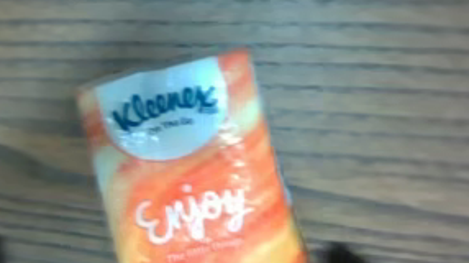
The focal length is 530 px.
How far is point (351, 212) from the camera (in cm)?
17.6
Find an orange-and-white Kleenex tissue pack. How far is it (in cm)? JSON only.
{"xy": [195, 199], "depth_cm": 14.4}
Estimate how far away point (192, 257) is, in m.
0.143
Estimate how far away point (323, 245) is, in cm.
17.5
